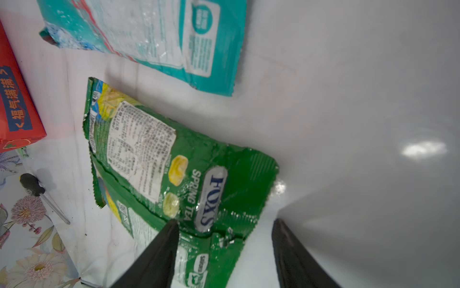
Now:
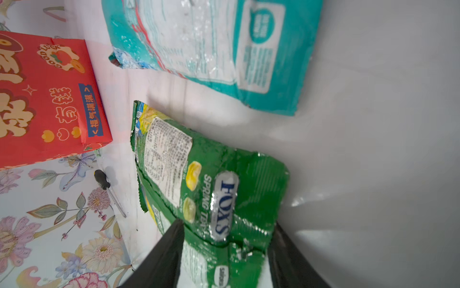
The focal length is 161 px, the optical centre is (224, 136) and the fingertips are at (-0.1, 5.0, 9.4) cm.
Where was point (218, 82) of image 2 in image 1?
[168, 67]
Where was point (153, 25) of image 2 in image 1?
[98, 4]
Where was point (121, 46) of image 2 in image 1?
[57, 22]
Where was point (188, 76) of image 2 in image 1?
[138, 59]
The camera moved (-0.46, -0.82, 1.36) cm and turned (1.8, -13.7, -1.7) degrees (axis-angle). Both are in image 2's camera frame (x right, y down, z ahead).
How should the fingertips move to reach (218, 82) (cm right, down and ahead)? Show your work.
In image 1: (168, 67)
Lens distortion: small
With the camera's turn undone = (168, 67) rotated by (-1.8, 13.7, 1.7) degrees = (211, 75)
Parallax in x = 211 - 218 = -7 px, too small to triangulate
Estimated depth ≈ 7.9 cm
Right of the camera ≈ -0.3 cm
Down from the camera ≈ -2.4 cm
Offset = (right, down, depth) - fingertips = (-0.3, -2.4, 7.9) - (-0.1, 5.0, 9.4) = (-0.2, -7.4, -1.5) cm
Would the fingertips close on that exact spot? no
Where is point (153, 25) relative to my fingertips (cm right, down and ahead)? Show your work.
In image 1: (98, 4)
Lens distortion: small
With the camera's turn undone = (98, 4) rotated by (-1.8, 13.7, 1.7) degrees = (156, 26)
Parallax in x = 156 - 153 = 3 px, too small to triangulate
Estimated depth ≈ 8.2 cm
Right of the camera ≈ -3.6 cm
Down from the camera ≈ -5.3 cm
Offset = (right, down, depth) - fingertips = (-3.6, -5.3, 8.2) - (-0.1, 5.0, 9.4) = (-3.5, -10.3, -1.2) cm
Would the fingertips close on that exact spot? no
